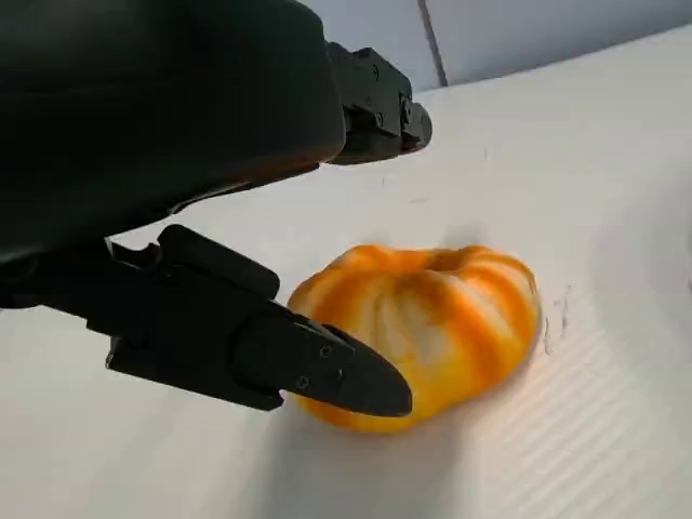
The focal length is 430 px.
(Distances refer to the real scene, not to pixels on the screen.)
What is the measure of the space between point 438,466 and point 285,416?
0.235 feet

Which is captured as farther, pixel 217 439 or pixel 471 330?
pixel 217 439

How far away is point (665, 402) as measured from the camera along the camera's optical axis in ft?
0.438

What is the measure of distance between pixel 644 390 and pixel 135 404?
23.8 cm

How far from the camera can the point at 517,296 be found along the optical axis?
15.7cm

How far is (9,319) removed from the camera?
1.337 ft

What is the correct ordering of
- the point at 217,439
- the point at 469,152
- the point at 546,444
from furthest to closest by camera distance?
the point at 469,152, the point at 217,439, the point at 546,444

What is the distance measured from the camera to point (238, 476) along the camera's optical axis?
173mm

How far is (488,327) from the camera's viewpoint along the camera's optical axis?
146 millimetres

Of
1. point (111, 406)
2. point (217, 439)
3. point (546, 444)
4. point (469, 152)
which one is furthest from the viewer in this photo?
point (469, 152)

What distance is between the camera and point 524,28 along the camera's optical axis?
369mm

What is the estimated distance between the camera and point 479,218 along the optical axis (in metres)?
0.243

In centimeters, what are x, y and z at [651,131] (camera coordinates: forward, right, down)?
(24.6, 17.5, -7.6)

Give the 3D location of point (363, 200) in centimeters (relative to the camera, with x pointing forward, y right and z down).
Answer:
(31.4, 0.9, -4.5)

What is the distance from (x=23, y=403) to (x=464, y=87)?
1.447ft

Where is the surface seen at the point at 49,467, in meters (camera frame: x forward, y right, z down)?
(0.222, -0.159, 0.109)

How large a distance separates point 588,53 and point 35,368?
519mm

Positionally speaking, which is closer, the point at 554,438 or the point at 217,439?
the point at 554,438

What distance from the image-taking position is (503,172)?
0.892 feet

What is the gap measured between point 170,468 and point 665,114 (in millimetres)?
333

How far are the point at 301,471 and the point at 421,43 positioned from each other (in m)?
0.385

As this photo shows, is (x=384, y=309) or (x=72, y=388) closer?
(x=384, y=309)

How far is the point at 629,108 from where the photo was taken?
0.274 metres
